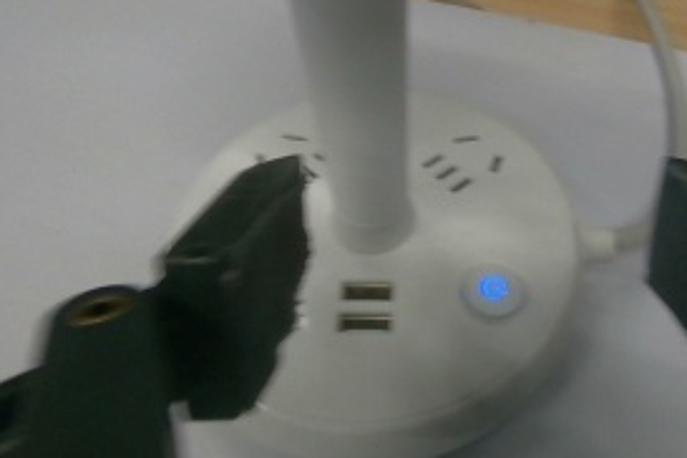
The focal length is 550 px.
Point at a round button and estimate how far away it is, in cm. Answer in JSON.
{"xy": [494, 288], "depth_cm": 14.3}
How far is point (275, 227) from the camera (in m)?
0.079
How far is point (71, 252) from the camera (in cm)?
18.4
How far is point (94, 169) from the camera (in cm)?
20.8
